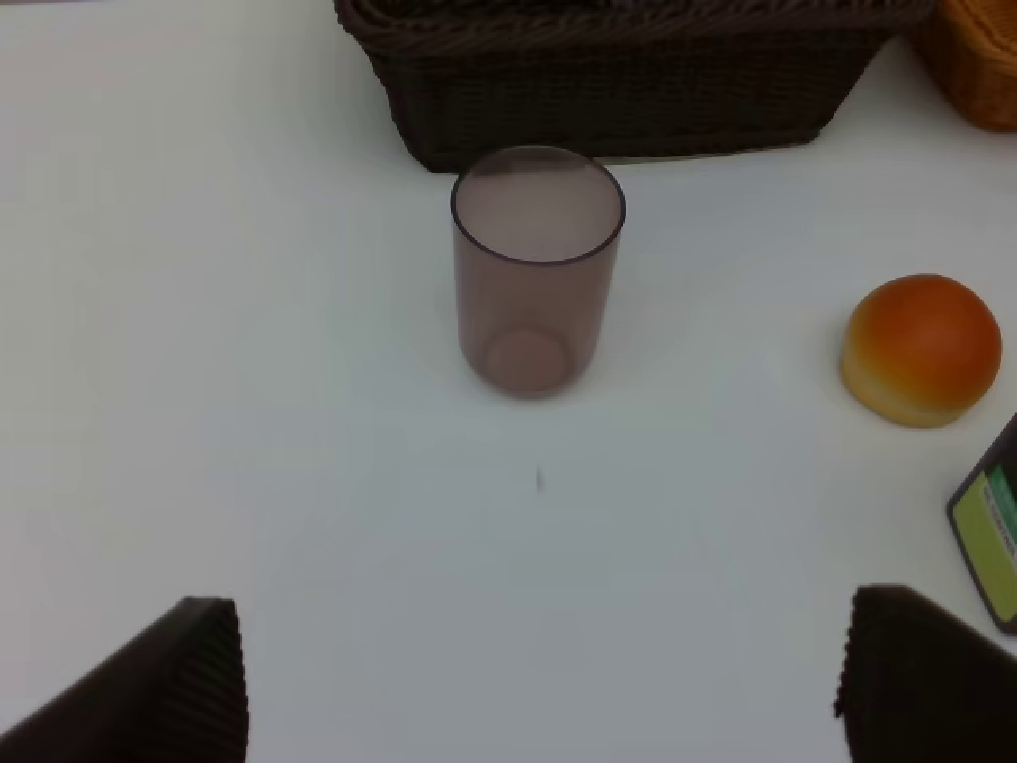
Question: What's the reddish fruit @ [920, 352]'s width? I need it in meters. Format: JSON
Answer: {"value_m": 0.066}

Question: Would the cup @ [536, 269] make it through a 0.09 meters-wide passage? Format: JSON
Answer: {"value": true}

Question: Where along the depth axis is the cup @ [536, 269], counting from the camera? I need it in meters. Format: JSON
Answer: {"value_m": 0.352}

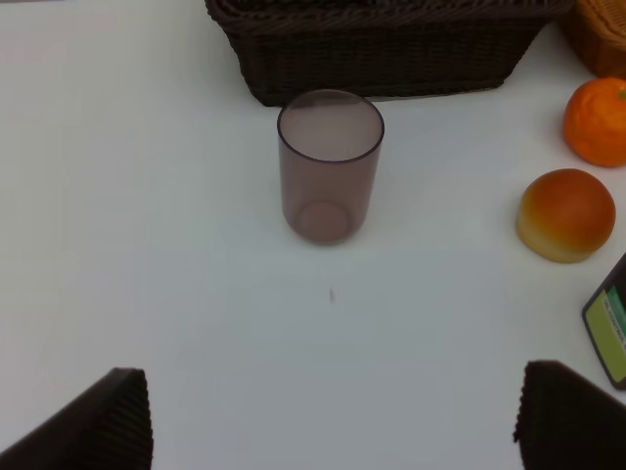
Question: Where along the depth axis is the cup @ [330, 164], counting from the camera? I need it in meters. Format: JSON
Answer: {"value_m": 0.352}

